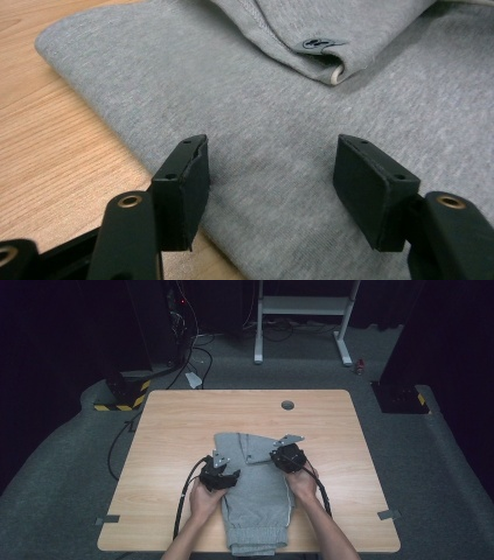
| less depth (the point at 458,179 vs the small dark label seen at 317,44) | point at 458,179 |
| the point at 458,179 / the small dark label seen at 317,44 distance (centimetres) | 8 |
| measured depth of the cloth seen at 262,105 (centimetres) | 11 |
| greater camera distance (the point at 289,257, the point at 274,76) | point at 274,76 |
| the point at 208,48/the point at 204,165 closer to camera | point at 204,165 |
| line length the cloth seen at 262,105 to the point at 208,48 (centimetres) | 5 |
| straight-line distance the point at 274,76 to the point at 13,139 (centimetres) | 13 |
